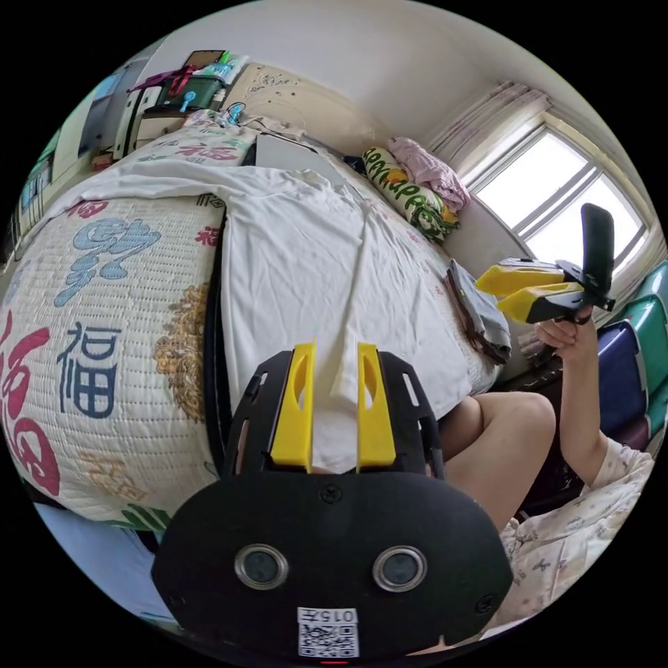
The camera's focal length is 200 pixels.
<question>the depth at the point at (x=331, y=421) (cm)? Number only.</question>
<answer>23.5</answer>
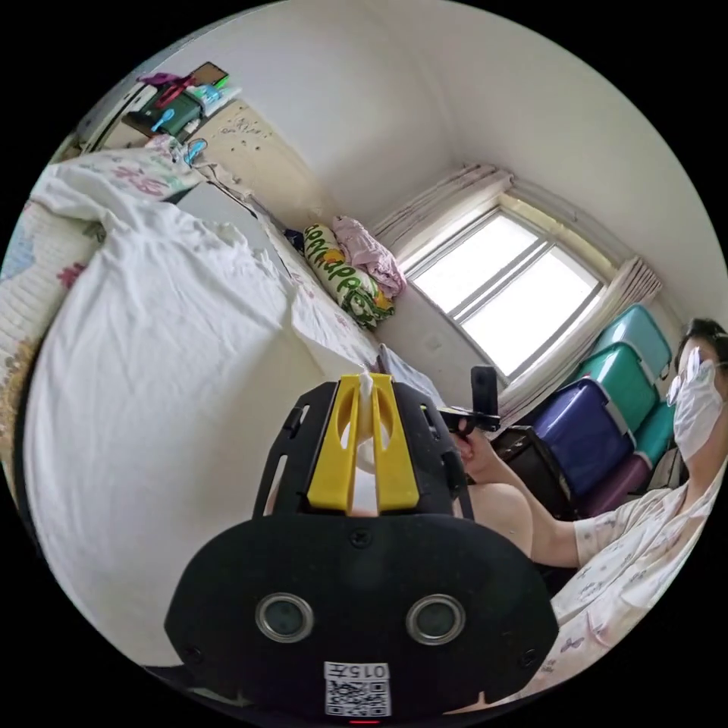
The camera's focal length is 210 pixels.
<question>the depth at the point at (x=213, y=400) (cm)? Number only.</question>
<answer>19.8</answer>
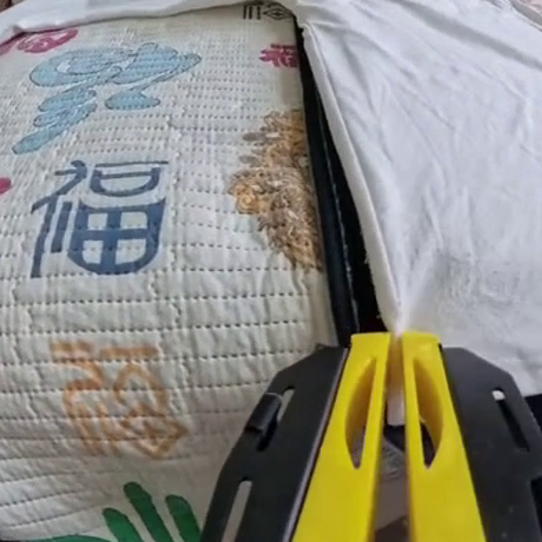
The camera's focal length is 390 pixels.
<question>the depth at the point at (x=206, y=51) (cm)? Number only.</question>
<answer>41.9</answer>
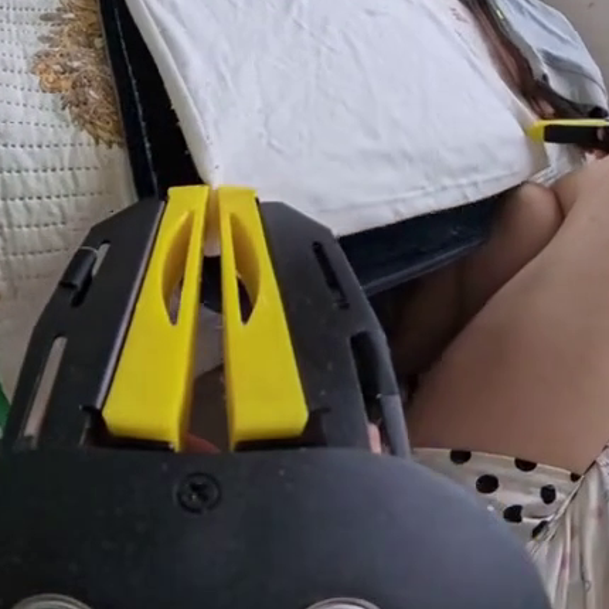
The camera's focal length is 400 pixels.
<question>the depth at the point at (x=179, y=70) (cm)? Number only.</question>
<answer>24.1</answer>
